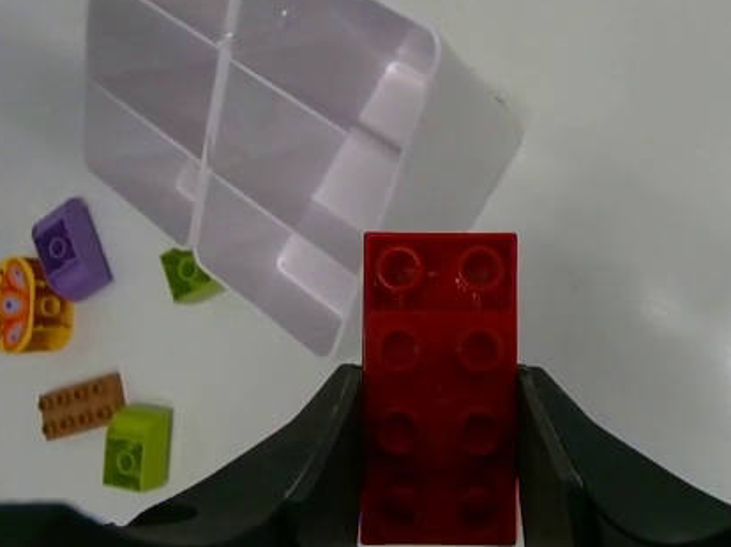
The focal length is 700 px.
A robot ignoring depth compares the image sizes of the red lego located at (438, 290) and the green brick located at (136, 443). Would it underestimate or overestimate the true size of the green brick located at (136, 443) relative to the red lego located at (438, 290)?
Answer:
underestimate
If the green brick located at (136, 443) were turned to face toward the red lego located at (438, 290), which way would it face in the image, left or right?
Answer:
right
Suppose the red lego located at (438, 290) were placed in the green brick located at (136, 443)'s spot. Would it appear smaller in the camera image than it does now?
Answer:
yes
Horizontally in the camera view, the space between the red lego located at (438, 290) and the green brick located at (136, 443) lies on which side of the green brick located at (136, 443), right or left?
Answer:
right
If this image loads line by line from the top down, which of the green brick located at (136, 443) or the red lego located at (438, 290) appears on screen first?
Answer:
the red lego
